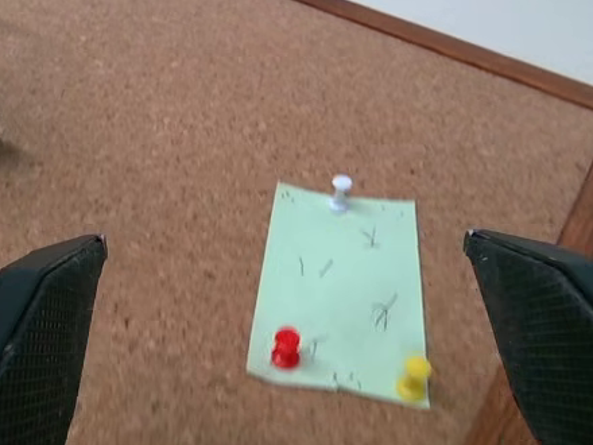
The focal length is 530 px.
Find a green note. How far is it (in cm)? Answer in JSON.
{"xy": [342, 290], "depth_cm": 16.6}
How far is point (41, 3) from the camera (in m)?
0.293
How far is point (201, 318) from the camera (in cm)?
15.8
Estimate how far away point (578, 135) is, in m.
0.226
